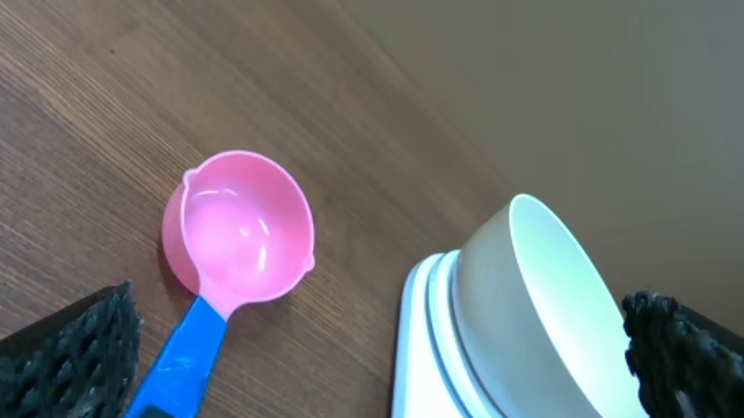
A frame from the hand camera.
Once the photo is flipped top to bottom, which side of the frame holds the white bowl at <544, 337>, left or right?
Right.

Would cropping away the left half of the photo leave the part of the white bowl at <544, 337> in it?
Yes.

